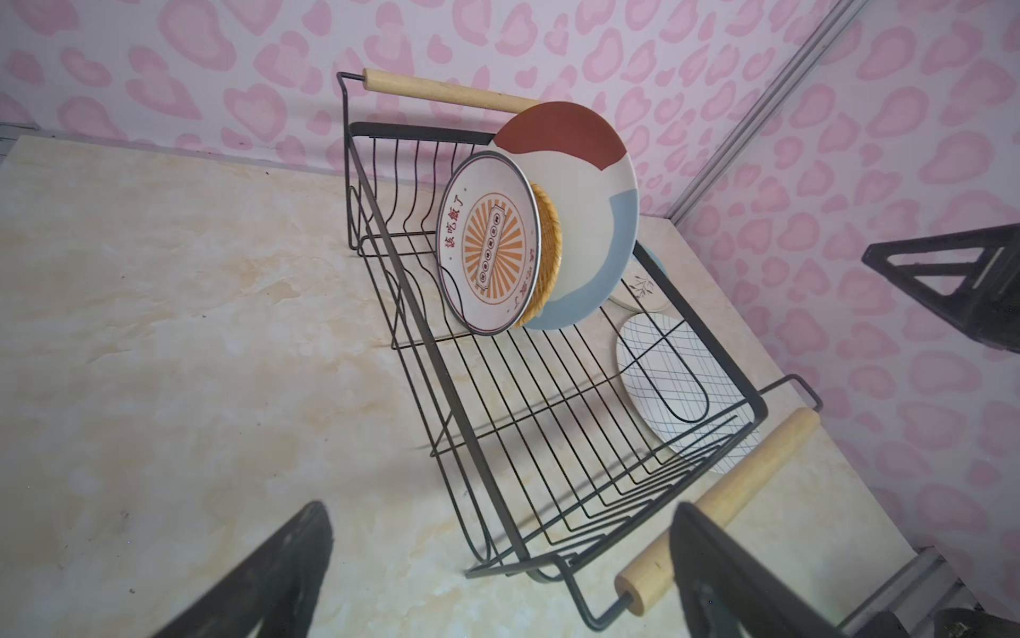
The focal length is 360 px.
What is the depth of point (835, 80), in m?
0.655
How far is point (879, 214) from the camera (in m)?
0.613
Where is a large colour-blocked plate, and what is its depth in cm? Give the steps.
Location: (561, 142)
Edge pixels: (551, 102), (592, 311)
Size in pixels = √((592 − 551)² + (311 − 102)²) = 213 px
Real size ≈ 23.0 cm
Distance from the camera = focal length × real size / size in pixels = 360 × 23.0 / 213 = 38.9 cm
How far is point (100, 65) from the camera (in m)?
0.417
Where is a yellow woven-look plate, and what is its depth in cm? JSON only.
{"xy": [554, 233], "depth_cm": 39.8}
